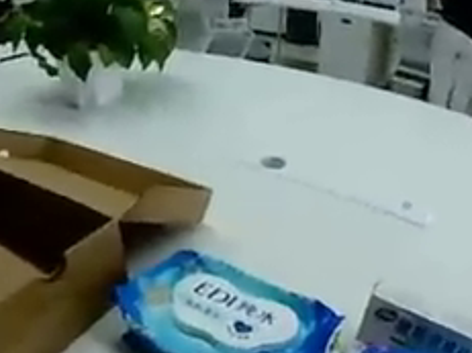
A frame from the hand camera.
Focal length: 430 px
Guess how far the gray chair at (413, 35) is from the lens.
253.7 cm.
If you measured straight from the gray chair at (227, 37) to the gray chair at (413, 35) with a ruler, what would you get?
136.6 cm.
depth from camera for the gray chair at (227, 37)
285.9 cm.
